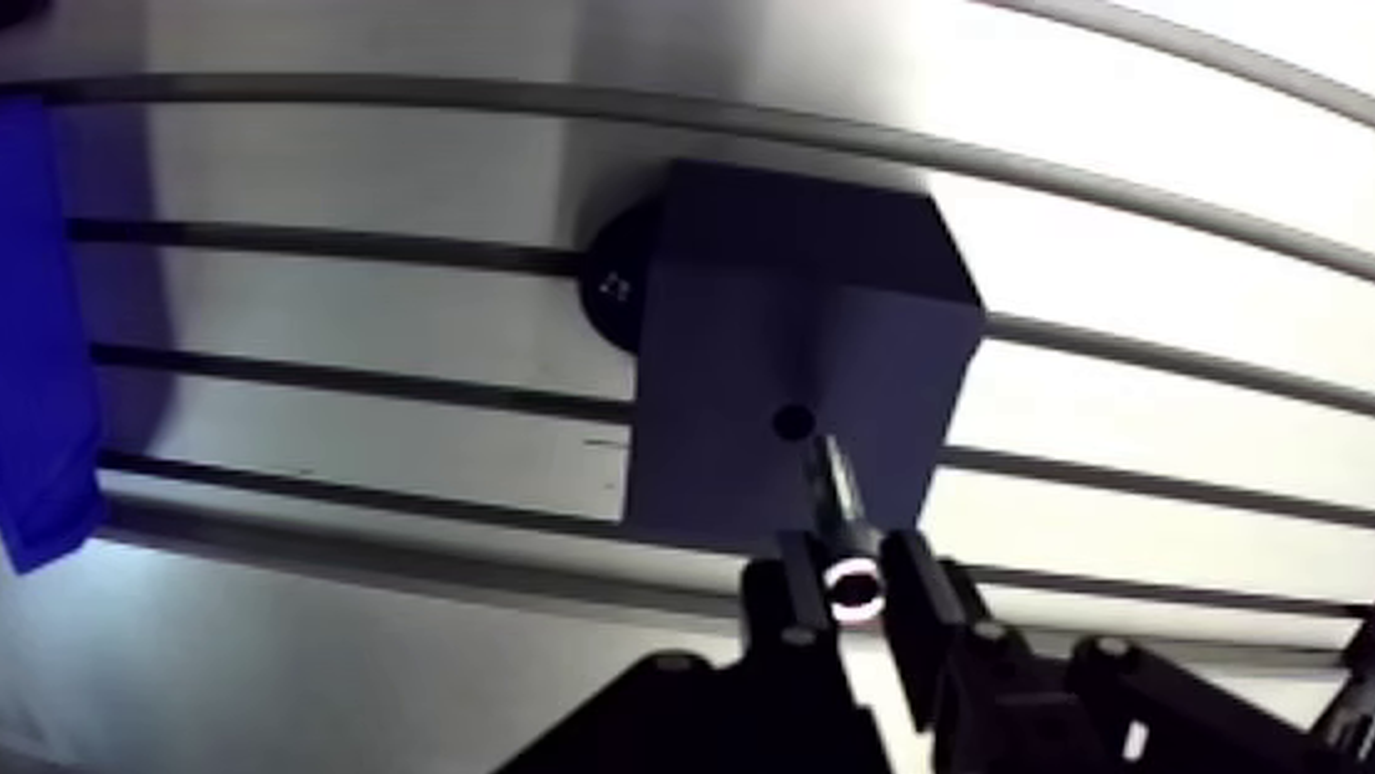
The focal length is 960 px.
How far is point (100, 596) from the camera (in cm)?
36.3
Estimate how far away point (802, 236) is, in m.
0.22
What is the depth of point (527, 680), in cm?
37.3
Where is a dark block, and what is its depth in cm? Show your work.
Location: (812, 311)
Endpoints: (642, 347), (960, 386)
Size in the image = sqrt((960 - 642)^2 + (386 - 347)^2) = 320 px
Physical size: about 7.3 cm
Depth = focal length * physical size / size in the image = 960 * 7.3 / 320 = 21.9 cm
